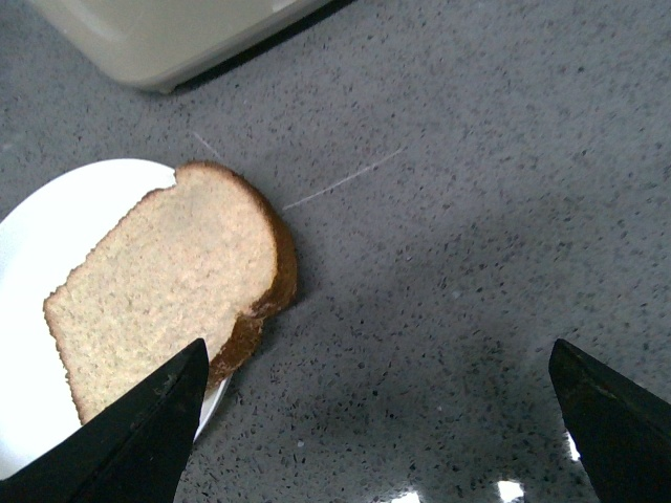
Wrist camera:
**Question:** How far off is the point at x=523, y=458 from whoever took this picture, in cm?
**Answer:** 16.0

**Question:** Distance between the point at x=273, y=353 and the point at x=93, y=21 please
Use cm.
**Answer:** 18.4

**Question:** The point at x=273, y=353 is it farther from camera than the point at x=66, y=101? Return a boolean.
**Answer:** False

